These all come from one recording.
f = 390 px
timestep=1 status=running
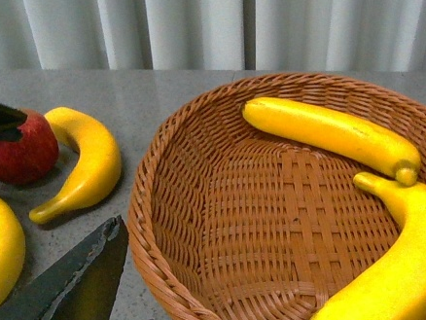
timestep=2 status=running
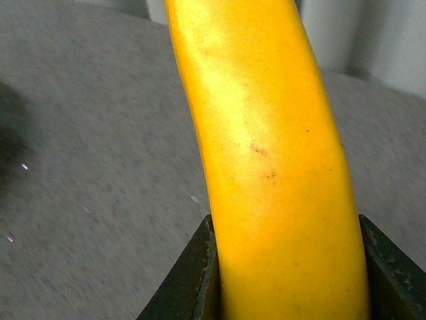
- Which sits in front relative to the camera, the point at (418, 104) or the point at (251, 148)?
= point at (251, 148)
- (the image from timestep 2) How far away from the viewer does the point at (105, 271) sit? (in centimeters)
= 30.3
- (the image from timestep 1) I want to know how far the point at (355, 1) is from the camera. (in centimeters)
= 56.8
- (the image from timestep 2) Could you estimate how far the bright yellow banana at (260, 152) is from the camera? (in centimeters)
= 7.7
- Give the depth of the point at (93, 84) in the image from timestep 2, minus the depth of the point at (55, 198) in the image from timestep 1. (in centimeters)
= 9.2
